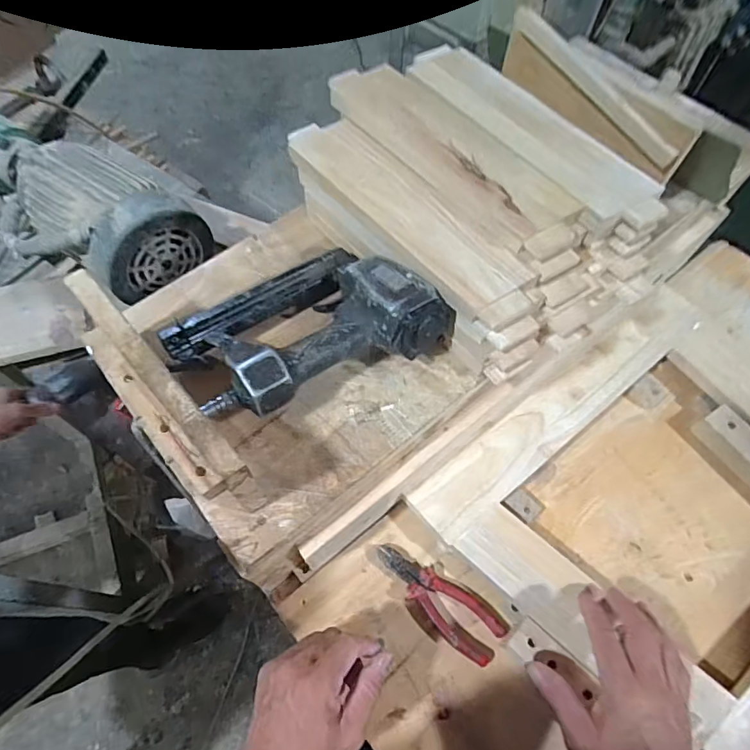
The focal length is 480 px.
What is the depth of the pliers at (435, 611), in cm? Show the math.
Edges: (374, 549), (509, 634)
Physical size across the view ≈ 17.4 cm
Size in the image = sqrt((509 - 374)^2 + (634 - 549)^2) = 160 px
Distance from the camera = focal length * physical size / size in the image = 480 * 17.4 / 160 = 52.2 cm
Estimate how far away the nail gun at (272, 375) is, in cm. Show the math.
Edges: (173, 364), (422, 278)
Physical size across the view ≈ 24.7 cm
Size in the image = sqrt((422 - 173)^2 + (364 - 278)^2) = 263 px
Distance from the camera = focal length * physical size / size in the image = 480 * 24.7 / 263 = 45.1 cm
